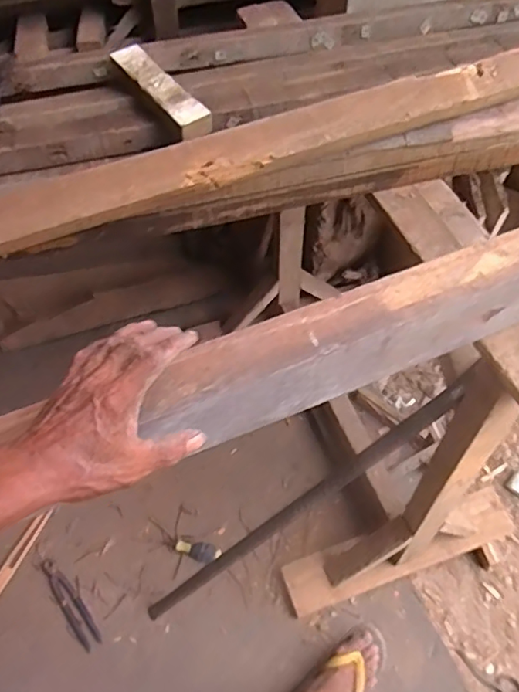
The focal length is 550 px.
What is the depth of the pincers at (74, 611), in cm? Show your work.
Edge pixels: (42, 560), (91, 650)
True span ≈ 23.1 cm
Apparent span = √((91 − 42)² + (650 − 560)²) = 102 px
Distance from the camera = focal length × true span ÷ apparent span = 550 × 23.1 ÷ 102 = 124.6 cm
